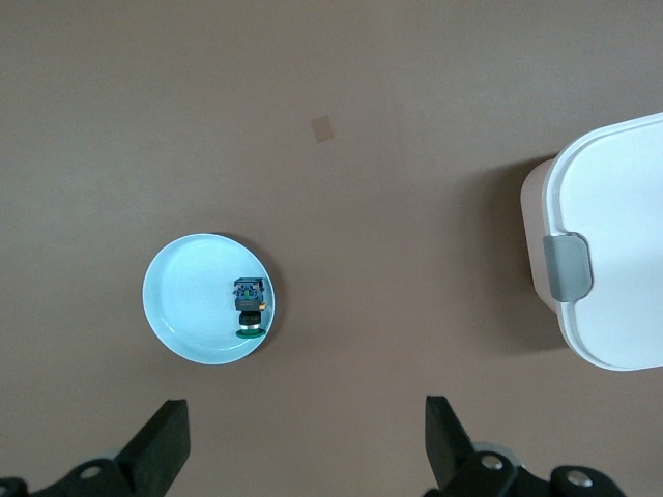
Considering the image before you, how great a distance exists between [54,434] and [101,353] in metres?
0.162

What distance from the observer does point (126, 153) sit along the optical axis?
53.7cm

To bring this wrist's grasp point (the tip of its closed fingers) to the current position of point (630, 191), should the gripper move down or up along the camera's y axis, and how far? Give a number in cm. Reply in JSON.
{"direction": "up", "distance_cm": 11.8}

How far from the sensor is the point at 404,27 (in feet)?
1.608

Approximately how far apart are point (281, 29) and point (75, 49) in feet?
0.897

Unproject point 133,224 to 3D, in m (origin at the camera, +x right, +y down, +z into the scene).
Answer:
(-0.279, -0.040, 0.552)

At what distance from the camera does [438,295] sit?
0.542 m

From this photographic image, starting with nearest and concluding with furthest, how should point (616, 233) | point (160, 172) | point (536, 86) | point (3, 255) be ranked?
point (616, 233), point (536, 86), point (160, 172), point (3, 255)

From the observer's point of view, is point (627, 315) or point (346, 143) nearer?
point (627, 315)

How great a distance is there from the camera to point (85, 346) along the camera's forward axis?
58.9 centimetres

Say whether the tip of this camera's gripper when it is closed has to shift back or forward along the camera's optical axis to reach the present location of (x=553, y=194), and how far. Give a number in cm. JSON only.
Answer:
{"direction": "forward", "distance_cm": 20.4}

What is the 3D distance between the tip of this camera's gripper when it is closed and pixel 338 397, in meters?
0.437

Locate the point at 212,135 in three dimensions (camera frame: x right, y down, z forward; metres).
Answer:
(-0.160, -0.155, 0.526)

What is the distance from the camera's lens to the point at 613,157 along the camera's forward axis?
1.158 ft

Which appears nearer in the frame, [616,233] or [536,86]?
[616,233]

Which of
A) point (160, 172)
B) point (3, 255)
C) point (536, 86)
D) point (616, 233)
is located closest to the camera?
point (616, 233)

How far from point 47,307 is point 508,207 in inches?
26.10

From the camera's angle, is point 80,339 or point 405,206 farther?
point 80,339

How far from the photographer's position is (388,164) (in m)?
0.518

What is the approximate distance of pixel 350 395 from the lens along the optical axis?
1.885 feet

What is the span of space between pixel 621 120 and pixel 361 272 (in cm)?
37.5

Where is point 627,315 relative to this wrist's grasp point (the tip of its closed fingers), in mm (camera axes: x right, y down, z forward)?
(285, -4, 210)

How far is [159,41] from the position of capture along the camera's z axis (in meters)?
0.511

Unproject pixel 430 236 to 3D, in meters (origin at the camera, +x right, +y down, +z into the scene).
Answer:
(0.126, -0.022, 0.530)

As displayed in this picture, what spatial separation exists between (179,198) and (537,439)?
60.4 centimetres

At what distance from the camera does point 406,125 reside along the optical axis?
50.9cm

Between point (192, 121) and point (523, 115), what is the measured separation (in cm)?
42.4
